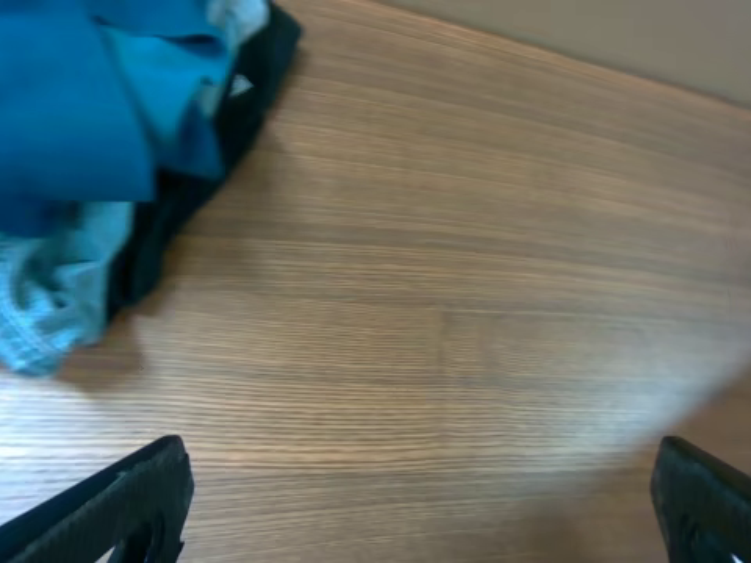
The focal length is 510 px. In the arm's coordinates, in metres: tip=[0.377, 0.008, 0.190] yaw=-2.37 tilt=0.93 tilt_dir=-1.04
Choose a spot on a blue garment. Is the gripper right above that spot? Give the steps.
Blue garment: pixel (13, 288)
Going straight down, the gripper lands at: (304, 497)
Offset right in the image ≈ -0.134 m
Offset up in the image ≈ 0.075 m
Image right, in the arm's axes = (cos(yaw), sin(yaw)) = (cos(-2.37), sin(-2.37)) = (-0.717, -0.697)
Image up, in the arm's axes = (-sin(yaw), cos(yaw)) = (0.697, -0.717)
Move = offset right × image right + offset up × image up = -0.134 × (-0.717, -0.697) + 0.075 × (0.697, -0.717) = (0.148, 0.040) m
New position = tip + move = (0.377, 0.008) + (0.148, 0.040) = (0.525, 0.048) m
Length of the move = √(0.148² + 0.040²) = 0.153 m
Lined up (within 0.02 m)? 0.153 ≥ 0.02, so no
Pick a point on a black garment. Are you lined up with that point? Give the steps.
Black garment: pixel (266, 52)
Going straight down, the gripper lands at: (304, 497)
Offset right in the image ≈ -0.060 m
Offset up in the image ≈ 0.281 m
Image right, in the arm's axes = (cos(yaw), sin(yaw)) = (cos(-2.37), sin(-2.37)) = (-0.717, -0.697)
Image up, in the arm's axes = (-sin(yaw), cos(yaw)) = (0.697, -0.717)
Move = offset right × image right + offset up × image up = -0.060 × (-0.717, -0.697) + 0.281 × (0.697, -0.717) = (0.239, -0.160) m
New position = tip + move = (0.377, 0.008) + (0.239, -0.160) = (0.616, -0.152) m
Length of the move = √(0.239² + (-0.160)²) = 0.288 m
Lined up (within 0.02 m)? 0.288 ≥ 0.02, so no
